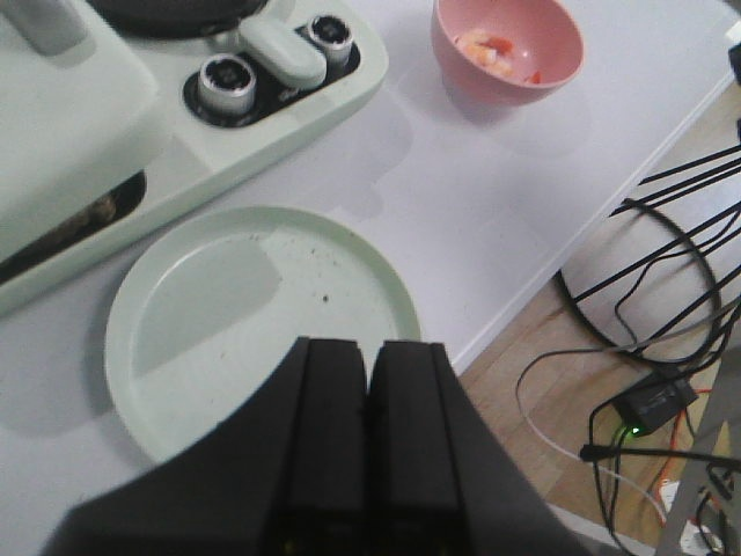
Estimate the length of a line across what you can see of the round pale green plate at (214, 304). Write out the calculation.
Real size: about 17.8 cm
Edge pixels: (105, 370), (379, 255)
Size in pixels = sqrt((379 - 105)^2 + (370 - 255)^2) = 297 px
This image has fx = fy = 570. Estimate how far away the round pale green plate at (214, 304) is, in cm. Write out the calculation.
Distance = focal length * real size / size in pixels = 570 * 17.8 / 297 = 34.2 cm
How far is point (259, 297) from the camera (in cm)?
36.2
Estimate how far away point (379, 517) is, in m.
0.075
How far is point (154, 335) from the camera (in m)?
0.334
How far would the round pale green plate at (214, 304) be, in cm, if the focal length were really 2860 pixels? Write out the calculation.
Distance = focal length * real size / size in pixels = 2860 * 17.8 / 297 = 171.4 cm
